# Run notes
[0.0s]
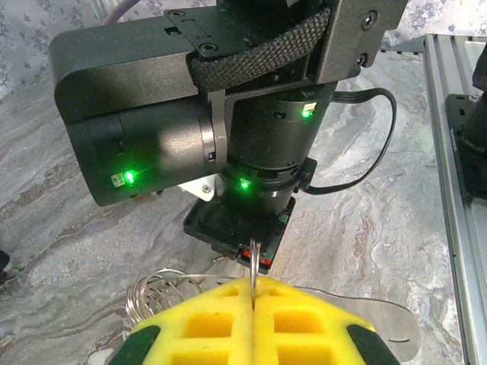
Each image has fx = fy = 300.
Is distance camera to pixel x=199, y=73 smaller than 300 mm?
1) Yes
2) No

1

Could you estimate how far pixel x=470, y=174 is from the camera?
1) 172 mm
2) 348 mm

2

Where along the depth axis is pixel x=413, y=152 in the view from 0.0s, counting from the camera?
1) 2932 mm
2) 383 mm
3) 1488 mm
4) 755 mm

2

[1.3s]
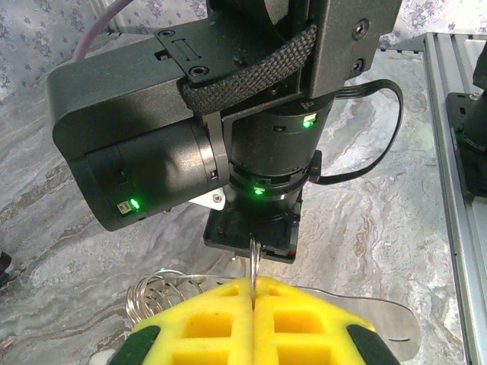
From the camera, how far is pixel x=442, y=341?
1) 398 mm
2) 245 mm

2

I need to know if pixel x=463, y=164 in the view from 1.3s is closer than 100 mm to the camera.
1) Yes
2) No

2

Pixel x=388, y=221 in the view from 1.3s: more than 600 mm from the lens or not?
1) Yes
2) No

2

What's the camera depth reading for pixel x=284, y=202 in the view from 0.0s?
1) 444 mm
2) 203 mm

2

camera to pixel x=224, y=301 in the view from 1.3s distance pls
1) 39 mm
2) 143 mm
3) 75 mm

3

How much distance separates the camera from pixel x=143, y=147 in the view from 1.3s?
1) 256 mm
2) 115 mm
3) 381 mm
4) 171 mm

2

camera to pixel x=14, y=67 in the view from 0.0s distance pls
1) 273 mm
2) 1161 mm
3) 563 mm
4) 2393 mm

3

